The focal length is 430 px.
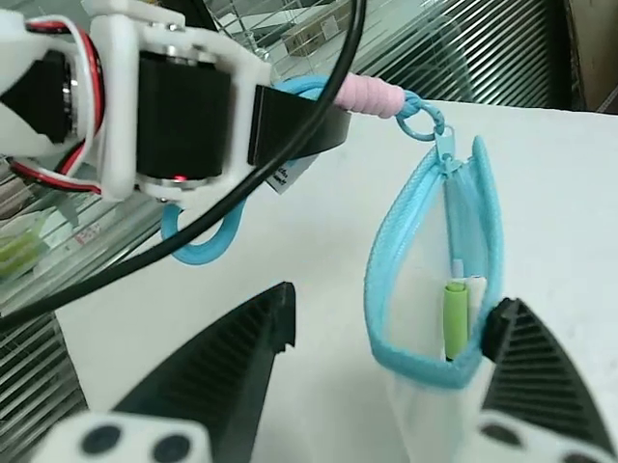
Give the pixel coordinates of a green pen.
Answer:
(454, 320)

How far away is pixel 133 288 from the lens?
22.76 inches

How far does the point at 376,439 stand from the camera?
31.8cm

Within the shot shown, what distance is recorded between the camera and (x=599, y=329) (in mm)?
315

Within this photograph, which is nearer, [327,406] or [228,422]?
[228,422]

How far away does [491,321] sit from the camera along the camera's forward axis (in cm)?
11.7

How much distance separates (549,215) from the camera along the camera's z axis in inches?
16.04

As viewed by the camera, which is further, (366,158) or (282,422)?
(366,158)

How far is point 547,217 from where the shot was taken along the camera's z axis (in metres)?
0.406

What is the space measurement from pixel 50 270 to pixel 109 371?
336 millimetres

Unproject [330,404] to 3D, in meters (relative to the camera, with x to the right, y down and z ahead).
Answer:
(0.010, 0.139, 0.351)

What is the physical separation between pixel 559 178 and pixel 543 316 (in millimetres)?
168

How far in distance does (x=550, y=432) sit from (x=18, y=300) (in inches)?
32.40

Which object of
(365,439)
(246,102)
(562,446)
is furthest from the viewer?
(365,439)

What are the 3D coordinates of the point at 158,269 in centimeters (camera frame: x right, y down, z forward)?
(-21.5, 5.1, 58.9)

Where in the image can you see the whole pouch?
(383, 254)

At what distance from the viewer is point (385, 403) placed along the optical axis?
1.100 feet

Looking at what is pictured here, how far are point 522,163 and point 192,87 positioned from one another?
1.414 ft

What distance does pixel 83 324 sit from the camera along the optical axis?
564 millimetres
